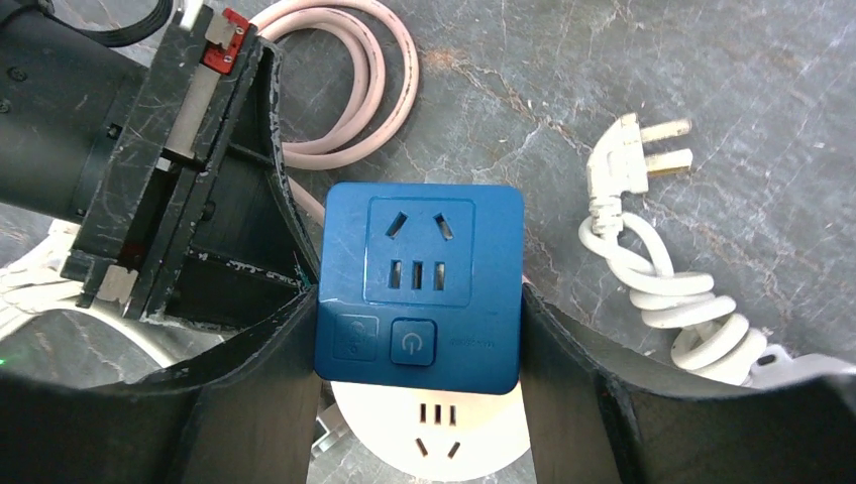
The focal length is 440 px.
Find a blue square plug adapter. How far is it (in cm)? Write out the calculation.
Position in the image: (417, 330)
Edge pixels: (416, 387), (423, 184)
Span in the image = sqrt((423 - 416)^2 + (387 - 184)^2) = 203 px
Physical span: about 5.7 cm
Depth = focal length * physical span / span in the image = 440 * 5.7 / 203 = 12.4 cm
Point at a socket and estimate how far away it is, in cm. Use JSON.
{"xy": [447, 436], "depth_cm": 17.8}
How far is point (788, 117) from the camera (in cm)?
18.8
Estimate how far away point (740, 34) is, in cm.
19.4
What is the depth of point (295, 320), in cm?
11.0
